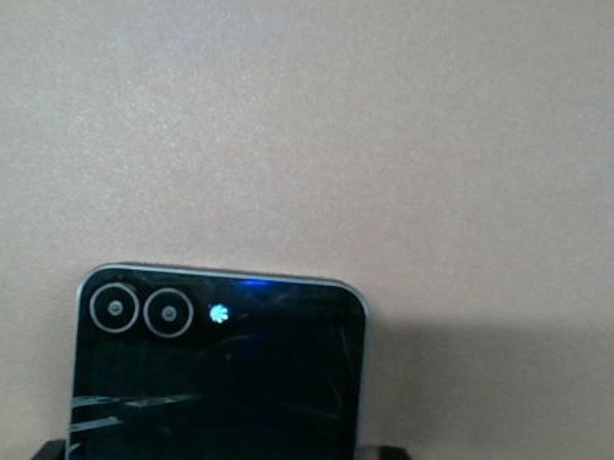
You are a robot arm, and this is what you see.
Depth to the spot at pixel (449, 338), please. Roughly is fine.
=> Roughly 14 centimetres.
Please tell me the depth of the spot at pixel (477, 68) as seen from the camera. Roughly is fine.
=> Its depth is about 15 centimetres.
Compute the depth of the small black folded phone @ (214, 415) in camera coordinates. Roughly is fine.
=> Roughly 13 centimetres.
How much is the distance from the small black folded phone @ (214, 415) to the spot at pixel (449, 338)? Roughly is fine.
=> It's about 7 centimetres.
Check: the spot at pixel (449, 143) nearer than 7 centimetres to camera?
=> nope
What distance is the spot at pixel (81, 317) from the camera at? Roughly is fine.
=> 13 centimetres.
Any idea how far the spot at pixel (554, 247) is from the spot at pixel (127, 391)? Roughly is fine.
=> roughly 12 centimetres
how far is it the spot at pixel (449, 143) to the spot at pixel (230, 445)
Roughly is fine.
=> Around 10 centimetres.
